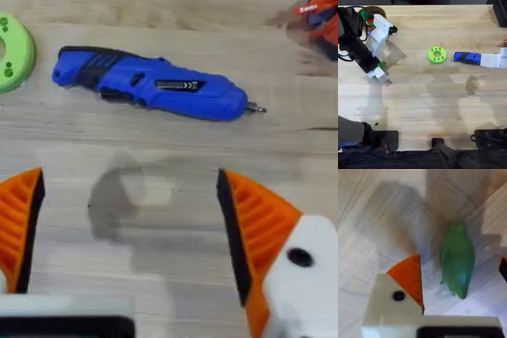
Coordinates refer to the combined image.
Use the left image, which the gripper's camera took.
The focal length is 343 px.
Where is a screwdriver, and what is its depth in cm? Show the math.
Pixel: (149, 85)
Edges: (55, 63), (255, 103)
Size in pixels = √((255 - 55)² + (103 - 63)²) = 204 px
True size ≈ 21.8 cm
Distance from the camera = focal length × true size / size in pixels = 343 × 21.8 / 204 = 36.7 cm
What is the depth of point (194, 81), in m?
0.343
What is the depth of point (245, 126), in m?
0.381
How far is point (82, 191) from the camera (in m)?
0.385
